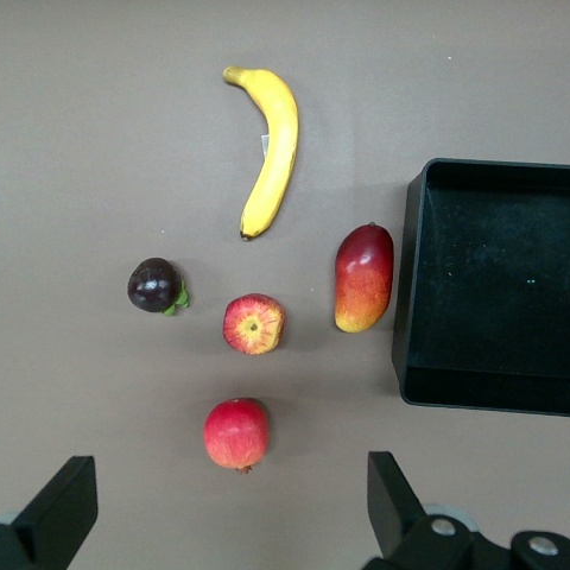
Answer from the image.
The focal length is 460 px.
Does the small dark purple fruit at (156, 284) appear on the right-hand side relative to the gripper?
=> no
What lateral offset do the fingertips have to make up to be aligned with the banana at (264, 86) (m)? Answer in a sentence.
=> Taken left-right from the claw, the banana at (264, 86) is located 0.010 meters right.
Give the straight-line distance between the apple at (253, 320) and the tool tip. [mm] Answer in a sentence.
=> Measured at the fingertips, my distance to the apple at (253, 320) is 335 millimeters.
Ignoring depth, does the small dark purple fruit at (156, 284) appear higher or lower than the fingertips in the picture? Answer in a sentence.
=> The small dark purple fruit at (156, 284) is higher in the picture.
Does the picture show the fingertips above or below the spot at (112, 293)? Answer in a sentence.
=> The fingertips appear below the spot at (112, 293) in the picture.
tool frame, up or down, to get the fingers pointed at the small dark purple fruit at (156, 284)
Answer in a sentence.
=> In the tool frame, pointing straight at the small dark purple fruit at (156, 284) requires the gripper to move up.
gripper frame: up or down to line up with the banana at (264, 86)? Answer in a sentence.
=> In the tool frame, the vertical direction toward the banana at (264, 86) is up.
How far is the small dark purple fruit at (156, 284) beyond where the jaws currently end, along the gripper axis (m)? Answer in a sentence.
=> The gripper's remaining advance to be level with the small dark purple fruit at (156, 284) is 0.344 meters.
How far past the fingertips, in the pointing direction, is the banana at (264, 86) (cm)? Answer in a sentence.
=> The remaining forward travel before the fingers are even with the banana at (264, 86) is 34.8 centimeters.
